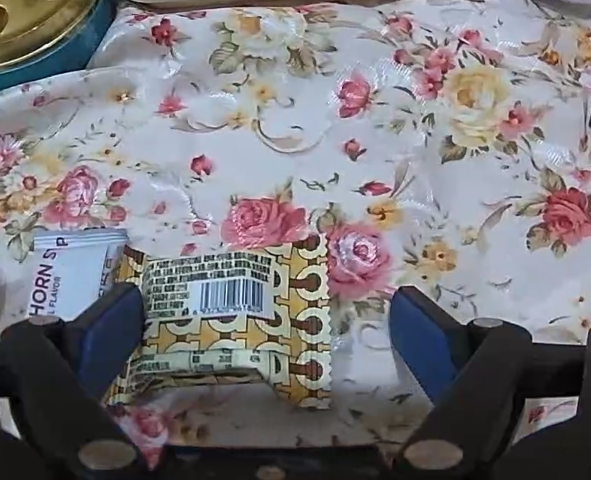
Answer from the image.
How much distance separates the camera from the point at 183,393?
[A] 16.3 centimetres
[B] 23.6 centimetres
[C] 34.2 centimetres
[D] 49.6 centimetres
[A] 16.3 centimetres
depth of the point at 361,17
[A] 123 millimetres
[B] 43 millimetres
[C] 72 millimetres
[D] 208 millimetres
[D] 208 millimetres
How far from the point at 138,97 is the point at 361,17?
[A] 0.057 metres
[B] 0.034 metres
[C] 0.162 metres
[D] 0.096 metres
[D] 0.096 metres
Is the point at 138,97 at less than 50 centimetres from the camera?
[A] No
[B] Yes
[B] Yes
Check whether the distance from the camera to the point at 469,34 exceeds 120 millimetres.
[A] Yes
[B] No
[A] Yes
